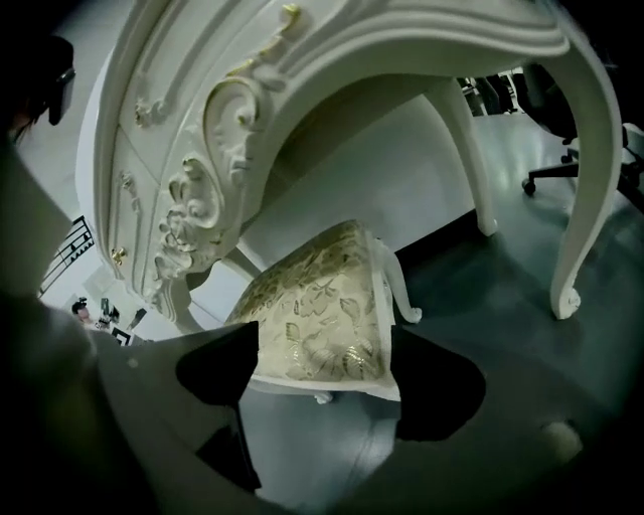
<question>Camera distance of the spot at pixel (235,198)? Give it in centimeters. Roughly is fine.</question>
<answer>9</answer>
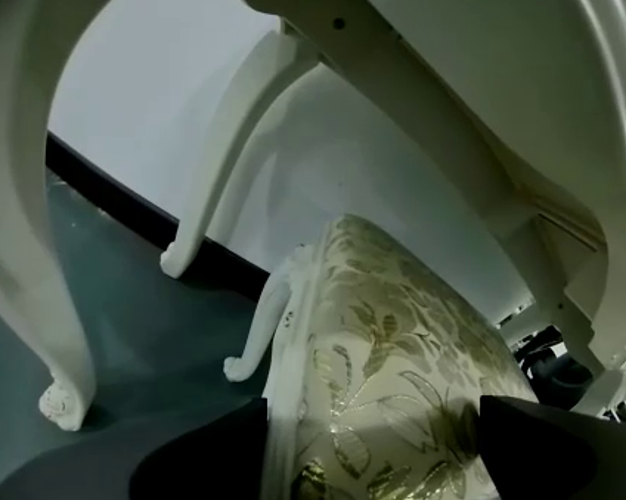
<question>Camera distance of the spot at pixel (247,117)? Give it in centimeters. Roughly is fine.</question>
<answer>35</answer>
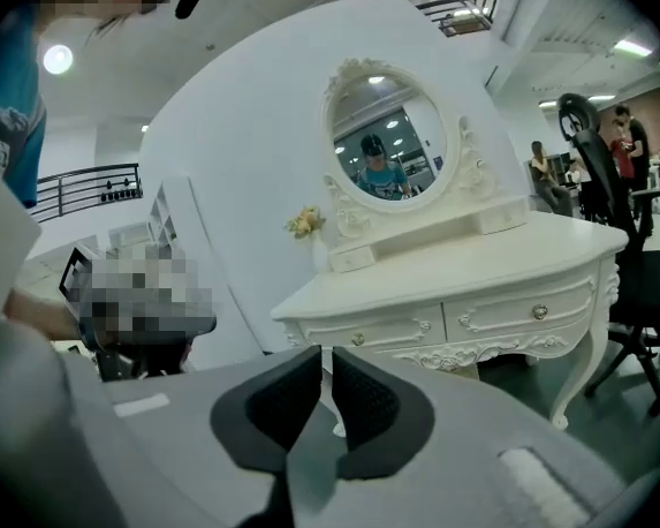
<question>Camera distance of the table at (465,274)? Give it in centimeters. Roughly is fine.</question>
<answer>31</answer>
